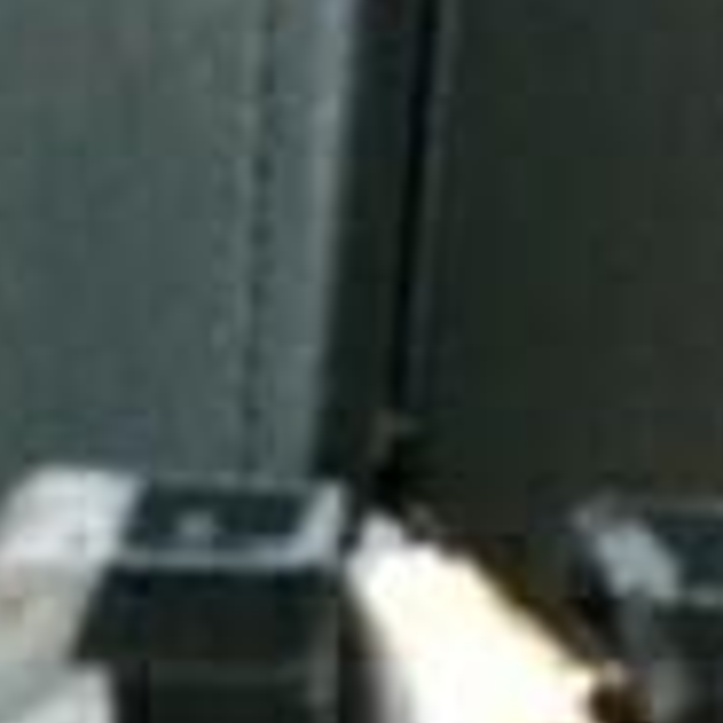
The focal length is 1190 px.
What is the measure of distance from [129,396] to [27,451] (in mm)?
18

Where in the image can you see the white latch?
(467,671)

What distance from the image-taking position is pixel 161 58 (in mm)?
70

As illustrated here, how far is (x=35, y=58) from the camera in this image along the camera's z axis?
8.2cm

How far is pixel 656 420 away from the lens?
78mm

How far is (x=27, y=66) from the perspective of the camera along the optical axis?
0.273 ft

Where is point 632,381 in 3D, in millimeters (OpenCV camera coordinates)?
(17, 1, 76)

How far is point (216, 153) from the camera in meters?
0.066

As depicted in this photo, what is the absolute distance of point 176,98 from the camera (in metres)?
0.069

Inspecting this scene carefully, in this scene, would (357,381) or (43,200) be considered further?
(43,200)

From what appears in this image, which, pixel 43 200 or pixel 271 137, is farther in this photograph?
pixel 43 200

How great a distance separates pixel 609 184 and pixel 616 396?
14mm

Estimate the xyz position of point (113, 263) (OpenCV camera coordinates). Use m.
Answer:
(-0.016, -0.006, 0.077)

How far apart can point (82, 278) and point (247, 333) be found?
1.9 cm

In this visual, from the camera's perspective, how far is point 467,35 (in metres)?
0.063

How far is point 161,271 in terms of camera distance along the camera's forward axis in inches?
2.84
